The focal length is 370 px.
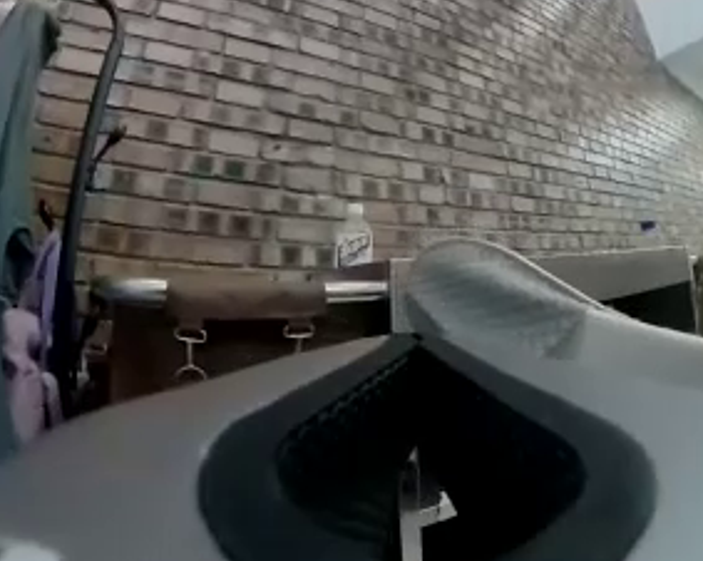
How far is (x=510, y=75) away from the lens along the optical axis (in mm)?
1163

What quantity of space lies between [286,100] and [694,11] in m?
3.026

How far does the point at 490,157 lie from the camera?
3.607ft

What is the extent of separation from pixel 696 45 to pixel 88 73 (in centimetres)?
343.2

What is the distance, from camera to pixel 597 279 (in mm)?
532

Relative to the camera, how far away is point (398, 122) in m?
0.965

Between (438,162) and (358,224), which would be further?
(438,162)

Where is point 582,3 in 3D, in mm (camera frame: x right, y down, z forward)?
(1313, -1508, 1464)

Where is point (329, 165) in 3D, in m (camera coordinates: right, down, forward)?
(-0.060, -0.277, 0.889)

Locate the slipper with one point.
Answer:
[565, 309]

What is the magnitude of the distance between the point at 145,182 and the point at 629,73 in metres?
2.474

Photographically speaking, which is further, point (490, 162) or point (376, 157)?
point (490, 162)

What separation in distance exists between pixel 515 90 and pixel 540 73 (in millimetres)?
230

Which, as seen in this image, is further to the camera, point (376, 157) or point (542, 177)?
point (542, 177)

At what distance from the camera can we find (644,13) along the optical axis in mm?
1828

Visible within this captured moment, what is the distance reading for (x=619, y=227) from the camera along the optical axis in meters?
1.403

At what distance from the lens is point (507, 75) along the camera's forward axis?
1156mm

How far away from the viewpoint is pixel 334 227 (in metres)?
0.894
